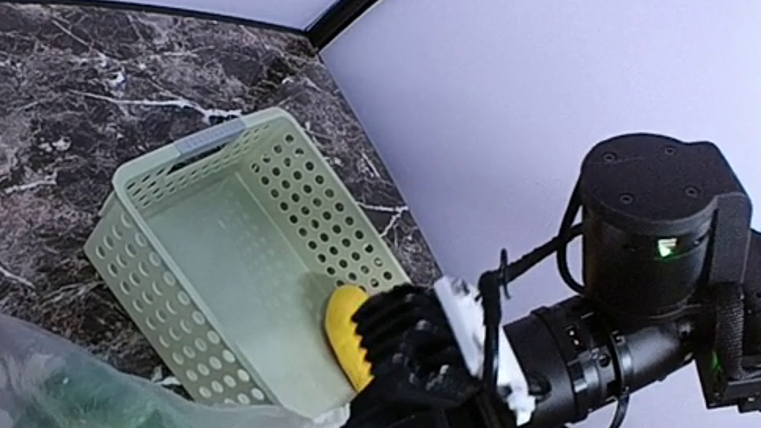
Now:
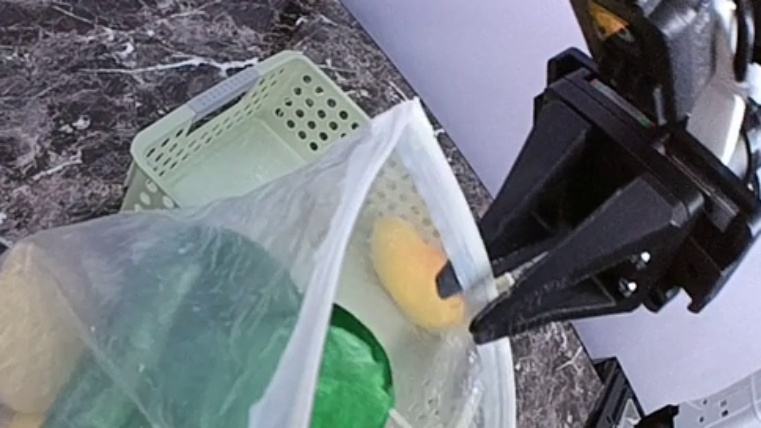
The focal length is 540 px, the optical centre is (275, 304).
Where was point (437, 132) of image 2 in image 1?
[401, 210]
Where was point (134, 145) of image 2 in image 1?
[116, 176]
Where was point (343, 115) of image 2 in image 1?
[319, 180]
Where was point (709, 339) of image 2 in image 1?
out of view
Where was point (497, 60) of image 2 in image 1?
[469, 147]
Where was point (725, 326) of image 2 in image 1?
[659, 425]
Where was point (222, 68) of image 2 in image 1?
[206, 114]
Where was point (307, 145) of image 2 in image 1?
[277, 204]
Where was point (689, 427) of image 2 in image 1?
out of view
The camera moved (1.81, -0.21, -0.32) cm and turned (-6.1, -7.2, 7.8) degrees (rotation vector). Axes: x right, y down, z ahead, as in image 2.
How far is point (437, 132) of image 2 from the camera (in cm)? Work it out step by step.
Match in image 1: (401, 210)
Lens distortion: too large to triangulate
Depth by eye ≈ 66.1 cm
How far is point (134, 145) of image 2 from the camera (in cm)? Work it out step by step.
Match in image 1: (116, 176)
Lens distortion: too large to triangulate
Depth by eye ≈ 31.1 cm
